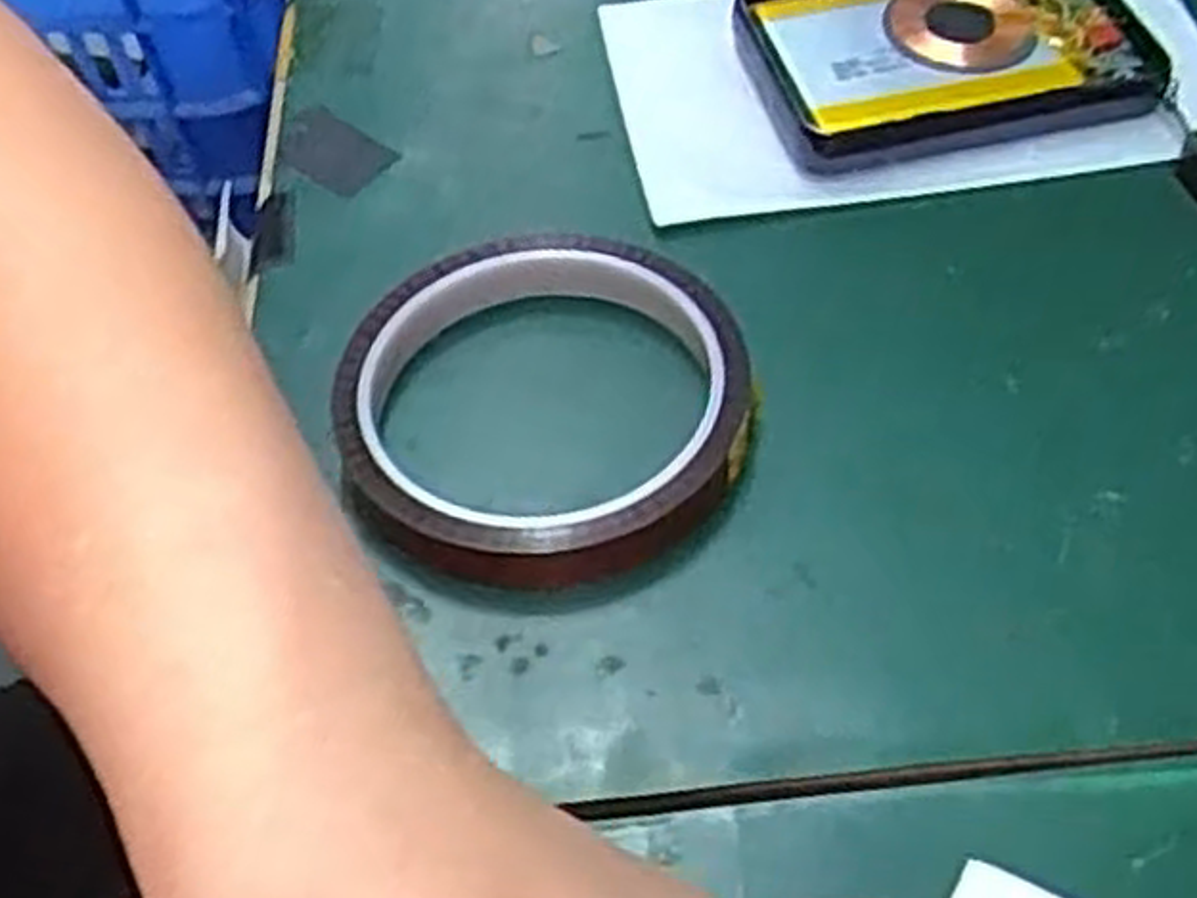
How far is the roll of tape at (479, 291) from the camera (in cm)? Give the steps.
Edge pixels: (330, 411), (755, 411)
True span ≈ 9.7 cm
Span in the image = 755 - 330 = 425 px
Focal length ≈ 1370 px
Distance = focal length · true span / span in the image = 1370 · 9.7 / 425 = 31.3 cm
